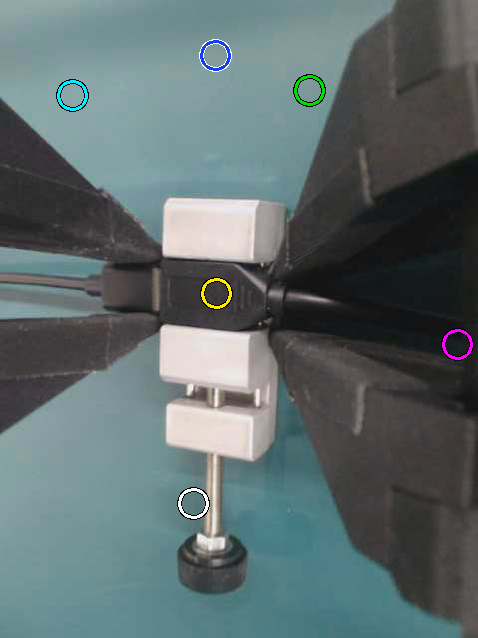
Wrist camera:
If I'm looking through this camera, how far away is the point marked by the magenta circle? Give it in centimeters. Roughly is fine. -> 17 cm
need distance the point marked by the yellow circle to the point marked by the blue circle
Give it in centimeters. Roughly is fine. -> 7 cm
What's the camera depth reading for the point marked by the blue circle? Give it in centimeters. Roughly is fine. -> 18 cm
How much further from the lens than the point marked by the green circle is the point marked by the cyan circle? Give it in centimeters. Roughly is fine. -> 3 cm
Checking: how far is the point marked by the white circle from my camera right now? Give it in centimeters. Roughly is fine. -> 20 cm
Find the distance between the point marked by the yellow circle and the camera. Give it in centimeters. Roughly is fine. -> 16 cm
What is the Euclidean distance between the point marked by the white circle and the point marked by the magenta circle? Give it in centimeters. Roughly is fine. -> 9 cm
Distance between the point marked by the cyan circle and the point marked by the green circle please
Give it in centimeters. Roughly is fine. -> 8 cm
